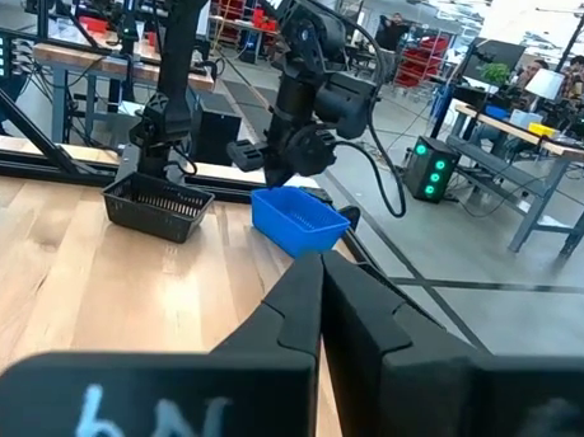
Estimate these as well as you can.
(1) the black basket, width
(Unit: millimetres)
Solution: About 163 mm.
